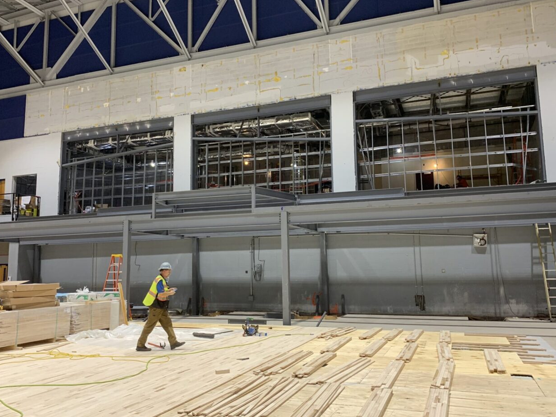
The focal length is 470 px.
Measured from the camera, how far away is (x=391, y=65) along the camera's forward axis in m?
15.5

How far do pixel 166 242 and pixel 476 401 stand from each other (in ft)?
48.1

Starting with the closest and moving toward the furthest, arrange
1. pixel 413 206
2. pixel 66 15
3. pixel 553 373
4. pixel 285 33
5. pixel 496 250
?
pixel 553 373, pixel 413 206, pixel 496 250, pixel 285 33, pixel 66 15

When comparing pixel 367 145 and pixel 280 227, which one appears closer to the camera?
pixel 280 227

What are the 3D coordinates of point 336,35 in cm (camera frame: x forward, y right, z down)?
(1623, 205, -600)

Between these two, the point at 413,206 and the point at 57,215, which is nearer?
the point at 413,206

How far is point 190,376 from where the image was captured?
6877 millimetres

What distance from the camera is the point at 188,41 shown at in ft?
59.8

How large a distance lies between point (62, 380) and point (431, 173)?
18.7 metres

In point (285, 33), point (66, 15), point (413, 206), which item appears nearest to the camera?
point (413, 206)

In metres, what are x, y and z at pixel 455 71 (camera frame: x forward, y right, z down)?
(14.75, 5.57, -4.29)

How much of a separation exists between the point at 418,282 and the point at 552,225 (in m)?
4.12

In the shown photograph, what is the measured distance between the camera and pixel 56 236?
1761cm

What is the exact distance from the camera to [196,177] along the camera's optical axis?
17.8 m

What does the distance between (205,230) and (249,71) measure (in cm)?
615

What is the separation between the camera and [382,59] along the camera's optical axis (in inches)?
615

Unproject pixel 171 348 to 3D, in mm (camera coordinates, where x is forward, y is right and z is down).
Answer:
(9343, -2122, 2784)

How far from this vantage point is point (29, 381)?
22.3ft

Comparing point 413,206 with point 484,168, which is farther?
point 484,168

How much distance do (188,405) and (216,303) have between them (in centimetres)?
1228

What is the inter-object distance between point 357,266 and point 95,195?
1339cm

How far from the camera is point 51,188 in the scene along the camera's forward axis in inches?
782

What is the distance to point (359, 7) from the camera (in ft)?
53.3
